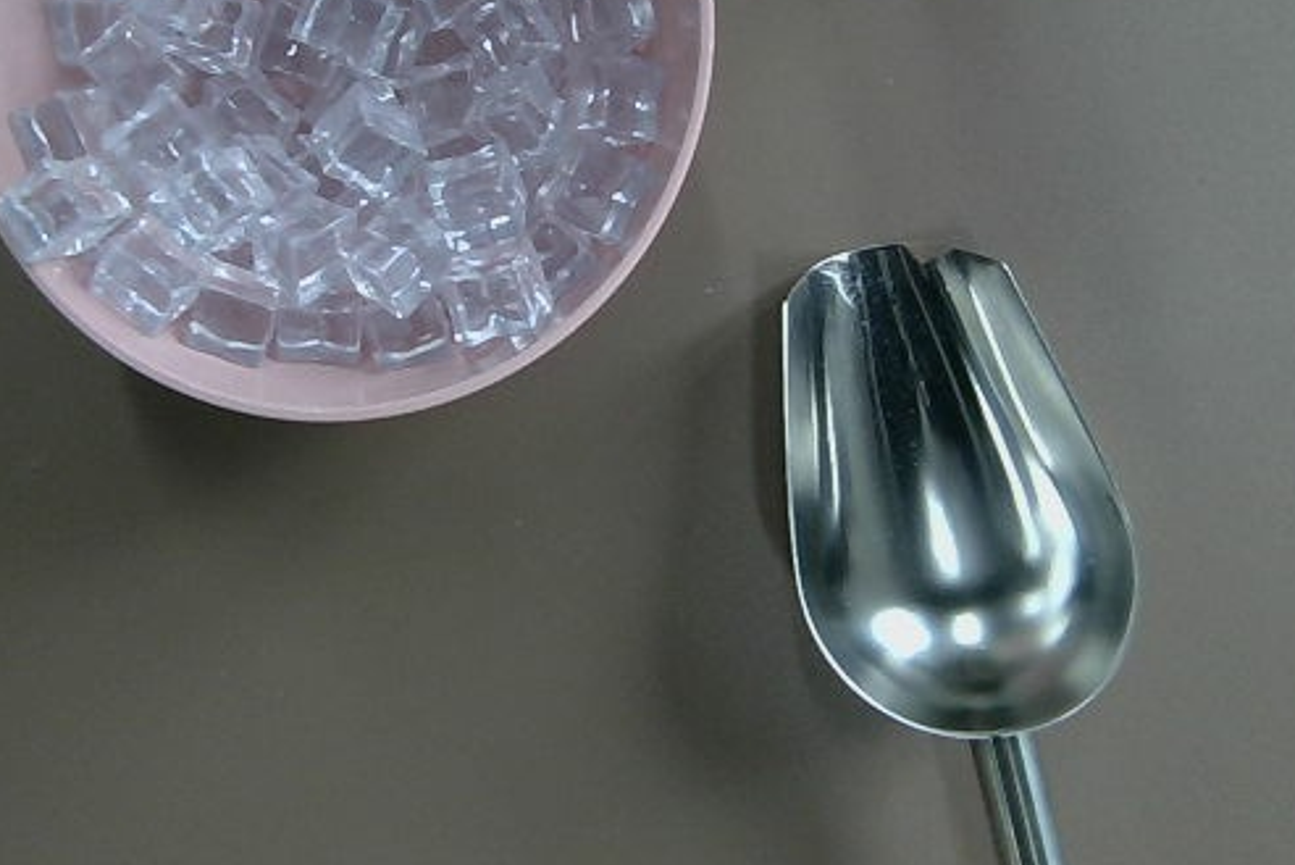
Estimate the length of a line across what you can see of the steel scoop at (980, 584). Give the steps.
True size ~ 9.5 cm
Endpoints: (803, 596), (1133, 574)
Size in the image = sqrt((1133 - 803)**2 + (596 - 574)**2) = 331 px
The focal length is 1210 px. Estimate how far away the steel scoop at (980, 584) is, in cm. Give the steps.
Depth = focal length * true size / size in the image = 1210 * 9.5 / 331 = 34.7 cm
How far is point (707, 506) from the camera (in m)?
0.399
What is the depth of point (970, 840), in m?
0.392
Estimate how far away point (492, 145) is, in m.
0.348
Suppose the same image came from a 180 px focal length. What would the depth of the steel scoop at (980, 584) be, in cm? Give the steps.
Depth = focal length * true size / size in the image = 180 * 9.5 / 331 = 5.2 cm
